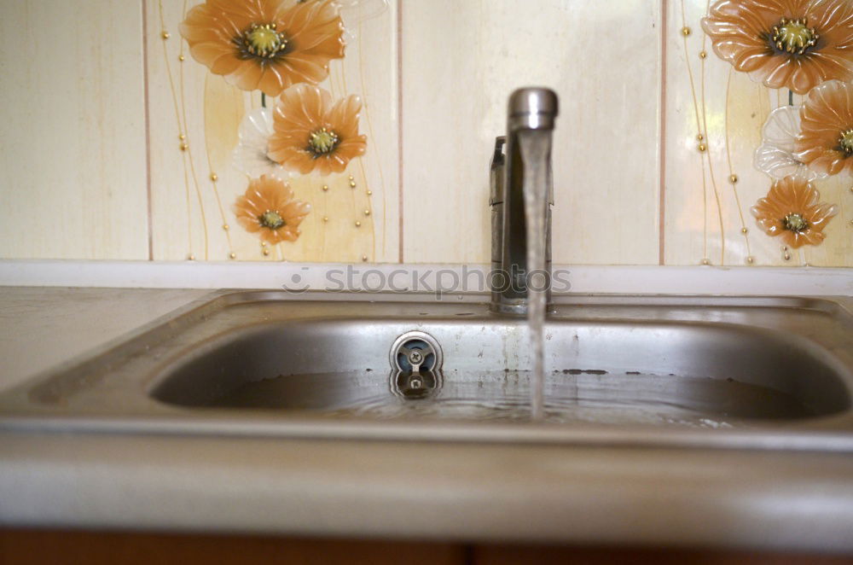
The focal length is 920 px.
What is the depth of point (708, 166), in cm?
93.4
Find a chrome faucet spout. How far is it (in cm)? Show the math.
Location: (513, 199)
Edges: (507, 313), (529, 88)
Size in pixels = sqrt((529 - 507)^2 + (313 - 88)^2) = 226 px
Actual size ≈ 20.0 cm
Depth = focal length * actual size / size in pixels = 920 * 20.0 / 226 = 81.4 cm
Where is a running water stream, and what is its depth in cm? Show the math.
Location: (536, 255)
Edges: (536, 130), (538, 419)
Size in pixels = sqrt((538 - 536)^2 + (419 - 130)^2) = 289 px
Actual size ≈ 20.0 cm
Depth = focal length * actual size / size in pixels = 920 * 20.0 / 289 = 63.7 cm
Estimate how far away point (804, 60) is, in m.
0.922
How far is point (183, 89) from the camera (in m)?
0.962
